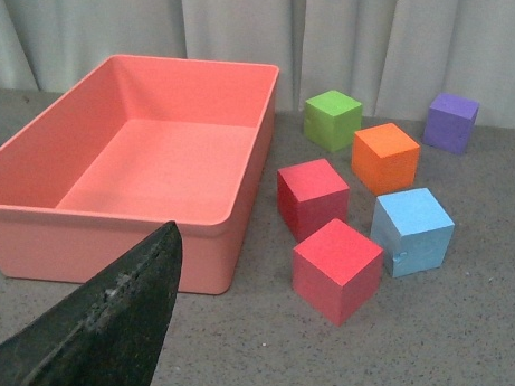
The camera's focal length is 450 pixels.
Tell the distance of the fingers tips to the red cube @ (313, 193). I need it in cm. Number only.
36.3

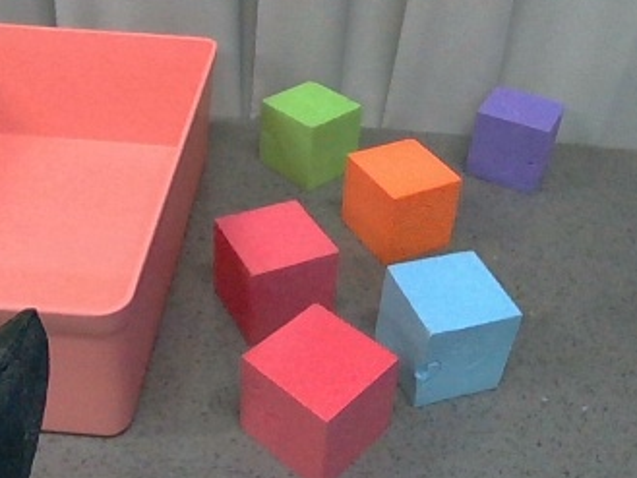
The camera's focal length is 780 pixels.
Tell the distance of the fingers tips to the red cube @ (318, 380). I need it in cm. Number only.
29.3

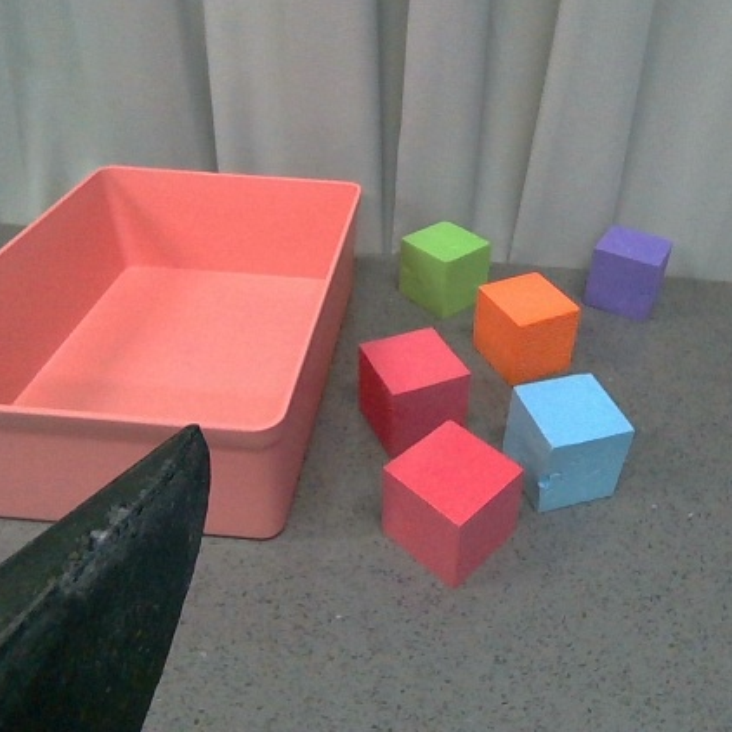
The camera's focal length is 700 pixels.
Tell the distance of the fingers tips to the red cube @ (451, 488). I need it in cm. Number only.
29.3

